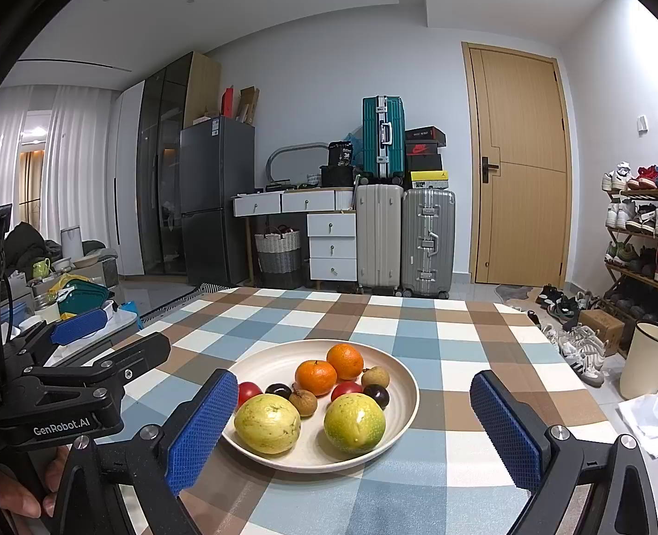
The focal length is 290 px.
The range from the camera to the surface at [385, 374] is 1 foot.
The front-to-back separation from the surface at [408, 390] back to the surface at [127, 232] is 8 feet.
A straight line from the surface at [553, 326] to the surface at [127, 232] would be 13 feet long.
